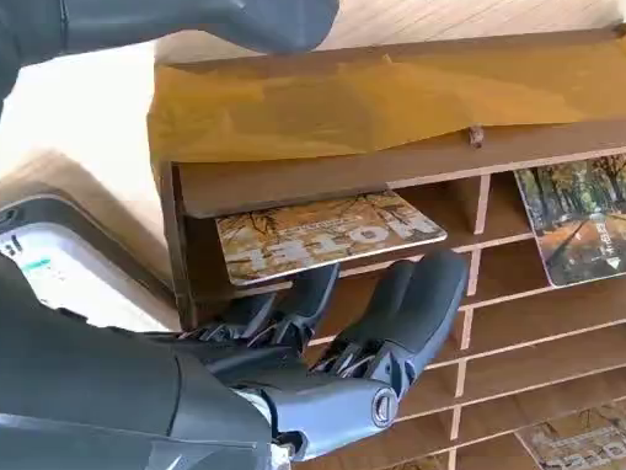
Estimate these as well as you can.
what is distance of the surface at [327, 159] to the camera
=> Somewhere near 15.8 cm.
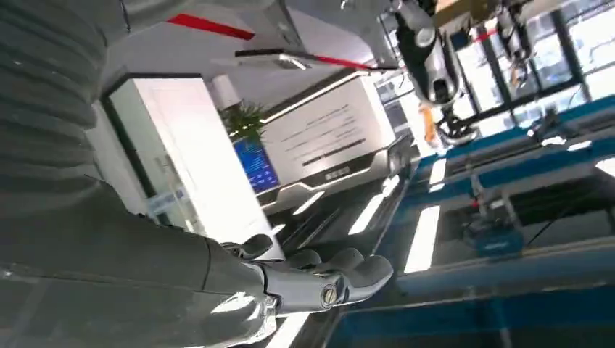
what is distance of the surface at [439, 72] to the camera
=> Somewhere near 167.2 cm.
